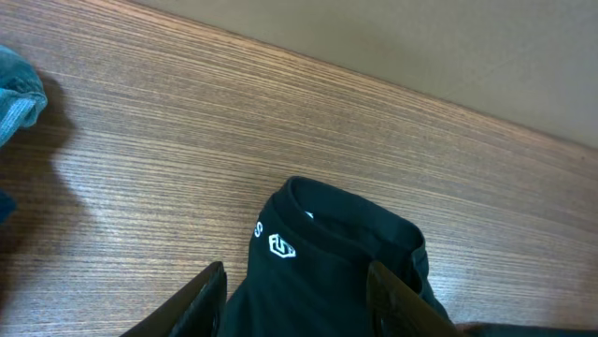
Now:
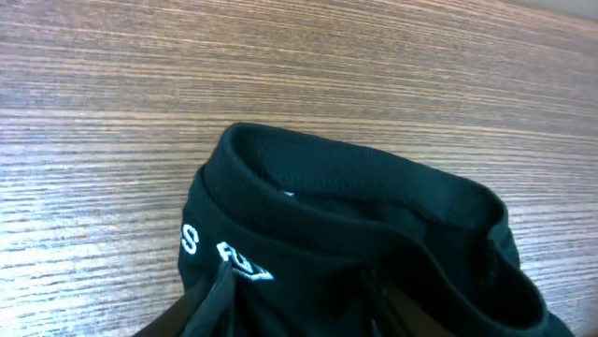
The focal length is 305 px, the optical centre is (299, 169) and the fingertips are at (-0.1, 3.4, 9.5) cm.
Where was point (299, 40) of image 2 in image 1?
[330, 123]
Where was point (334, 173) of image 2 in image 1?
[336, 208]
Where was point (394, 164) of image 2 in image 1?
[370, 207]
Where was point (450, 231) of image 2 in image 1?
[394, 249]
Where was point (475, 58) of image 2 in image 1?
[436, 146]
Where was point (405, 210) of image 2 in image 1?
[371, 232]
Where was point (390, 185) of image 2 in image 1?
[365, 218]
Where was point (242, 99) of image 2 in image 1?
[293, 155]
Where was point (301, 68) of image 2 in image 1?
[328, 141]
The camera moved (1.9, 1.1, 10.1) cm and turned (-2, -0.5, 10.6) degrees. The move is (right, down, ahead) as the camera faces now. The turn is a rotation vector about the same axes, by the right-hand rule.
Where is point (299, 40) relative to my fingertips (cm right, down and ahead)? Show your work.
Match in image 1: (330, 123)
Lens distortion: small
With the camera's turn undone = (330, 123) rotated by (2, 0.5, -10.6) degrees = (323, 107)
Parallax in y = 107 - 40 = 67 px
Pixels from centre = 107 - 169 = -62 px
Depth = (focal length * move down - pixels from centre * move ahead) / parallax = (305 * 1.1 - (-62) * 10.1) / 67 = (335.5 - (-626.2)) / 67 = 961.7 / 67 = 14.4 cm
Right of the camera = (x - centre x) * depth / focal length = (299 - 299) * 14.4 / 305 = 0.0 cm
Down from the camera = (y - centre y) * depth / focal length = (40 - 169) * 14.4 / 305 = -6.1 cm
Offset = (right, down, depth) - fingertips = (0.0, -6.1, 14.4) - (-0.1, 3.4, 9.5) = (0.1, -9.5, 4.9) cm
Between the fingers? no
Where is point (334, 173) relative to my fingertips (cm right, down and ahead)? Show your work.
Match in image 1: (336, 208)
Lens distortion: small, but the shift is too small to rely on once the turn is undone
Estimated depth ≈ 10.8 cm
Right of the camera = (x - centre x) * depth / focal length = (334 - 299) * 10.8 / 305 = 1.2 cm
Down from the camera = (y - centre y) * depth / focal length = (173 - 169) * 10.8 / 305 = 0.1 cm
Offset = (right, down, depth) - fingertips = (1.2, 0.1, 10.8) - (-0.1, 3.4, 9.5) = (1.3, -3.3, 1.3) cm
Between the fingers? no
